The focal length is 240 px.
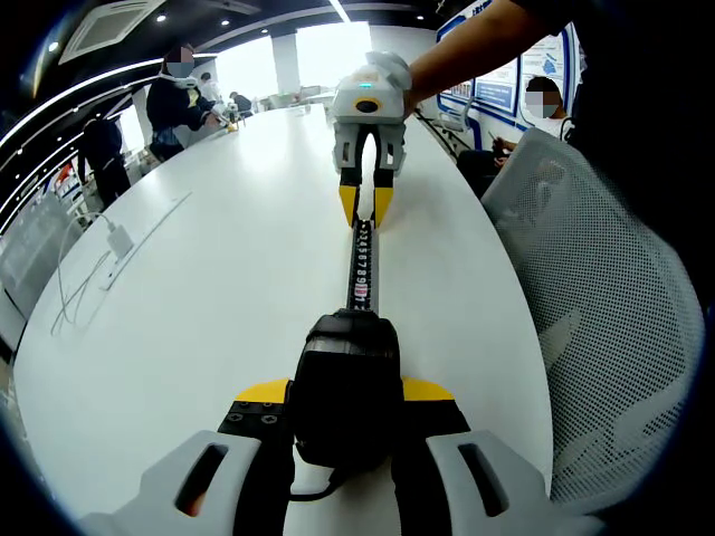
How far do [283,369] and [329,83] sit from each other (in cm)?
548.7

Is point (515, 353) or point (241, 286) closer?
point (515, 353)

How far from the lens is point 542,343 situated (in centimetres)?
19.0

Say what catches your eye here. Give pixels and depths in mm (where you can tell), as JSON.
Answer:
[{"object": "case", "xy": [348, 385], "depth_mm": 83}, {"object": "grey mesh chair", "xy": [604, 323]}]

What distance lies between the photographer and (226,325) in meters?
0.199

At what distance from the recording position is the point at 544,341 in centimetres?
18.8

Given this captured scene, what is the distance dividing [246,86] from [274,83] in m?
0.677

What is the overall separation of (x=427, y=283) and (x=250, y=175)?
0.435 meters

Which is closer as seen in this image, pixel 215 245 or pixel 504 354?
pixel 504 354

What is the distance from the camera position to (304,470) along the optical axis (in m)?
0.115

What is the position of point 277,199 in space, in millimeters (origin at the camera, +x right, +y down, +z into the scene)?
(-123, -119, 359)

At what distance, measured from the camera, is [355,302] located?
8.27 inches

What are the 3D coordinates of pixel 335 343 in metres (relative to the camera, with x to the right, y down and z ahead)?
(-0.007, 0.028, 0.091)

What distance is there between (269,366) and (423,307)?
14.4cm

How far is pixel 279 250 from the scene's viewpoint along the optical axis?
27.0 centimetres

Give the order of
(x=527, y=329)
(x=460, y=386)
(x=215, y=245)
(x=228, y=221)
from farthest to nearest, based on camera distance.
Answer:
(x=228, y=221)
(x=215, y=245)
(x=527, y=329)
(x=460, y=386)

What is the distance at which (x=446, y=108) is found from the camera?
288.6 cm

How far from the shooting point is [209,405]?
0.472 feet
